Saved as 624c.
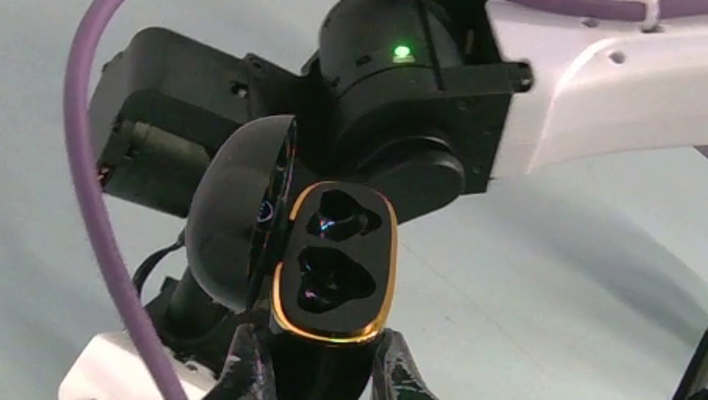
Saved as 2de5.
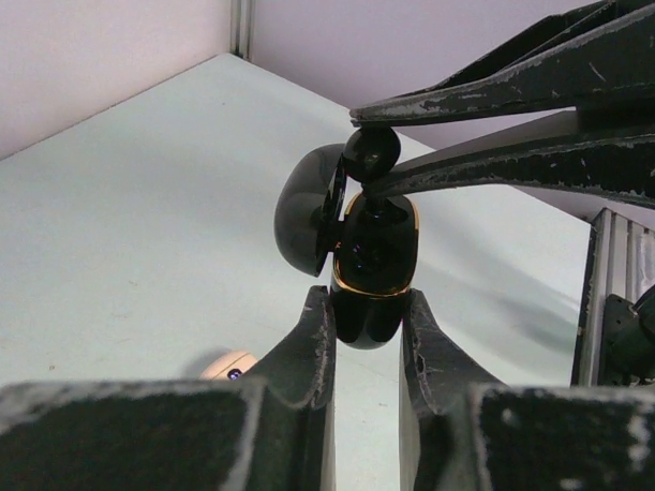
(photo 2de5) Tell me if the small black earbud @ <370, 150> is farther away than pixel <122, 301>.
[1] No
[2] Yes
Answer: [1]
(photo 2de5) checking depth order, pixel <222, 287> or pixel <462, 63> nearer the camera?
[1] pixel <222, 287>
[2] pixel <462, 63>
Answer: [1]
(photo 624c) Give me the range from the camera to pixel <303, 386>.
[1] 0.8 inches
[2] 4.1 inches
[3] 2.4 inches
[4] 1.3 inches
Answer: [2]
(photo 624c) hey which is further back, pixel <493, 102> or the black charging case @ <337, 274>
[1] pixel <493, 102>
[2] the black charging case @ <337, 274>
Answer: [1]
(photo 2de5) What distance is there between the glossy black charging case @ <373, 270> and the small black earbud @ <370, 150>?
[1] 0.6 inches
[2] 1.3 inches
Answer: [2]
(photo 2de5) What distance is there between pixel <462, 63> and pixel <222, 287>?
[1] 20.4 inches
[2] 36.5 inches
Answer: [1]
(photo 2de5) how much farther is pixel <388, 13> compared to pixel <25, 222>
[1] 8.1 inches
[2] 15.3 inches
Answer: [1]
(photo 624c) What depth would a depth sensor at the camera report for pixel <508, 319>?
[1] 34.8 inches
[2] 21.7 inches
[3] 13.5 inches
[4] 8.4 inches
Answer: [2]
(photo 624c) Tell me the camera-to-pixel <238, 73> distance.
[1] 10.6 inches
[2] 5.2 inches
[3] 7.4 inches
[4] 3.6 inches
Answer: [1]
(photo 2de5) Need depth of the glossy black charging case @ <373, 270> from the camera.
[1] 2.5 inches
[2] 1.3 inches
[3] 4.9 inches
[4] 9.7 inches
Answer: [3]
